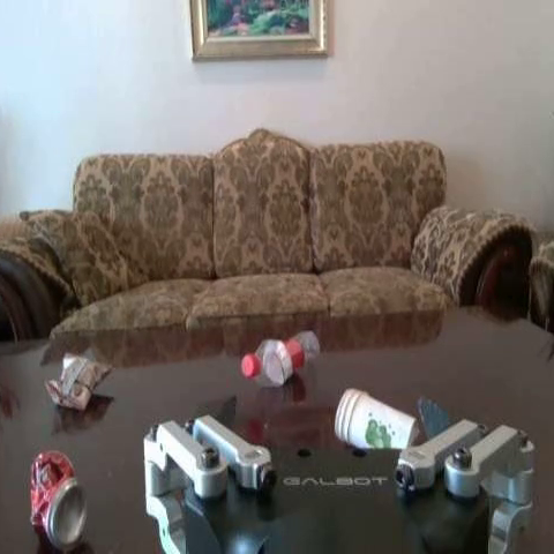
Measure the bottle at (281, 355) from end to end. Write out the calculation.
Physical size ≈ 14.0 cm
Edge pixels: (254, 377), (311, 331)
Size in the image = √((311 - 254)² + (377 - 331)²) = 73 px
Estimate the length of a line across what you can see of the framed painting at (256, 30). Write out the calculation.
Physical size ≈ 76.9 cm
Edge pixels: (192, 30), (326, 30)
Size in the image = 326 - 192 = 134 px
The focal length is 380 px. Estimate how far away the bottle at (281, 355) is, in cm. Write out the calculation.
Distance from the camera = focal length × physical size / size in the image = 380 × 14.0 / 73 = 72.9 cm
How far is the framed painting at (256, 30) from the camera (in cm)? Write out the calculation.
Distance from the camera = focal length × physical size / size in the image = 380 × 76.9 / 134 = 218.1 cm
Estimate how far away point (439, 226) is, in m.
1.80
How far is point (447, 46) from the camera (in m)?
2.22
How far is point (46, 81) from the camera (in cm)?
215.1
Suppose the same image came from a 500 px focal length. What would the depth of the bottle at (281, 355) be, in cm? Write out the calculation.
Distance from the camera = focal length × physical size / size in the image = 500 × 14.0 / 73 = 95.9 cm
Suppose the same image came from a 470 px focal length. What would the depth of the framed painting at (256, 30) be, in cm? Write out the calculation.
Distance from the camera = focal length × physical size / size in the image = 470 × 76.9 / 134 = 269.7 cm
